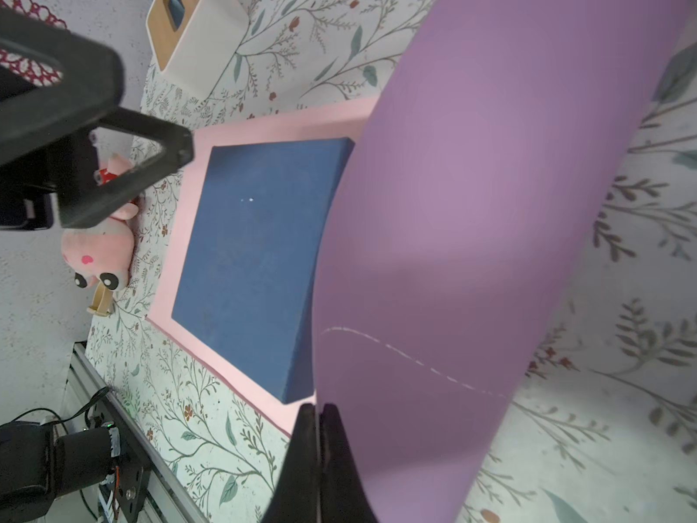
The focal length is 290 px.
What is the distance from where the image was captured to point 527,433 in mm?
155

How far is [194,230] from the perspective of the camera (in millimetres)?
215

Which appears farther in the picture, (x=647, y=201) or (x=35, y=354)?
(x=35, y=354)

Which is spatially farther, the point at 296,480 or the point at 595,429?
the point at 595,429

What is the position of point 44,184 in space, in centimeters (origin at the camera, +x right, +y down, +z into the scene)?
(-15.2, -3.6, 13.0)

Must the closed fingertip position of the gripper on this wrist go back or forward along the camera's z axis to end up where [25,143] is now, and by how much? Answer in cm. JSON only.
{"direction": "back", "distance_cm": 1.7}

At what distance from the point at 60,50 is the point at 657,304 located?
23.5 cm

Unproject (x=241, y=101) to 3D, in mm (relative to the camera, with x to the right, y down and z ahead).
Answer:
(-131, -182, 342)

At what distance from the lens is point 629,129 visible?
5.92 inches

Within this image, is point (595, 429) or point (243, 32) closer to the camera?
point (595, 429)

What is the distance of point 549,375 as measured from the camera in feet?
0.51

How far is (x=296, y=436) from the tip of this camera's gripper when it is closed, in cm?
1.9

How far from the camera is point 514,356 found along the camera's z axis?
159 millimetres

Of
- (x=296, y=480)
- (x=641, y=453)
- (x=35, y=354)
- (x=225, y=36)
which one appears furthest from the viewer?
(x=35, y=354)

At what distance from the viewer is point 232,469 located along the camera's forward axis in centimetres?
26.1

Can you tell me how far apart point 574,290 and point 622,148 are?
0.07m

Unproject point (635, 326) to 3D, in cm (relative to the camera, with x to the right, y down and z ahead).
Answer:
(12.4, 2.6, 14.2)

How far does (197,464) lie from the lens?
28.9 centimetres

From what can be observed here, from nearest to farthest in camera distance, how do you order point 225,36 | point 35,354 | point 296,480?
point 296,480, point 225,36, point 35,354

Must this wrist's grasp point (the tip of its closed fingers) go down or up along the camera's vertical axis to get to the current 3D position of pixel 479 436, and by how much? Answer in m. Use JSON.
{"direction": "down", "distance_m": 0.035}

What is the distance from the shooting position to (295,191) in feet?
0.53

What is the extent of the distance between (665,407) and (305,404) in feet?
0.49

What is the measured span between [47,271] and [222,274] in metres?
0.60

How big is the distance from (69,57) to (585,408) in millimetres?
233

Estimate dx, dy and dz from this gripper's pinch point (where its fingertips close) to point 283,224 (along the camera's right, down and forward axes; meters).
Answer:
(-0.028, -0.069, 0.069)

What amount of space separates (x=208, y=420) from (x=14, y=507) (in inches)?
8.29

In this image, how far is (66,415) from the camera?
0.53 meters
